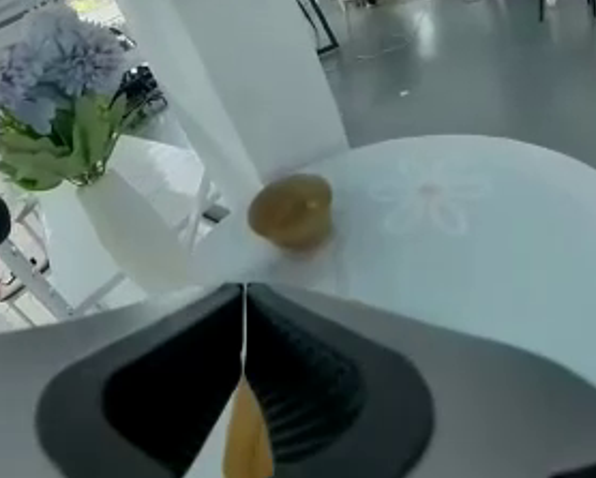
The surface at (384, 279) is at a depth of 37.2 centimeters.
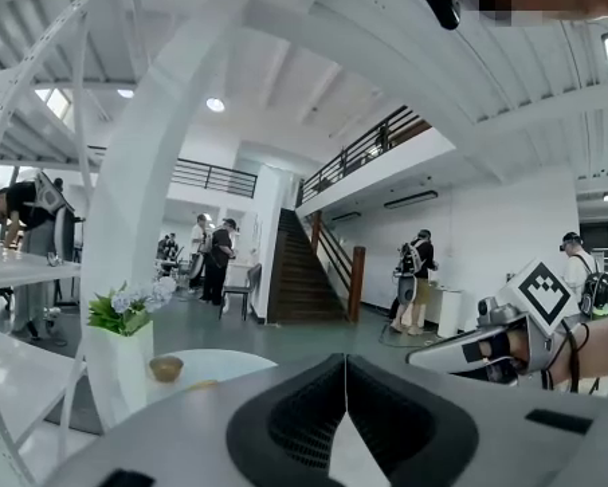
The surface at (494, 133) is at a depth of 139.0 centimeters.
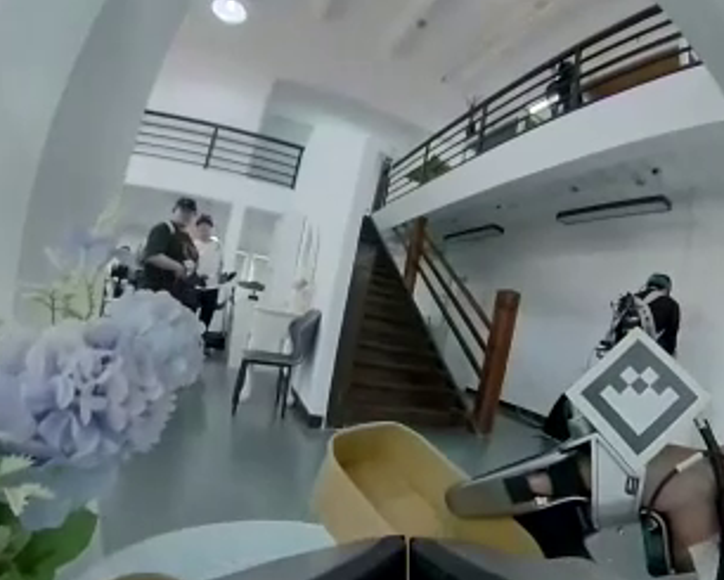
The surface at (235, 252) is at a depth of 537.4 centimeters.
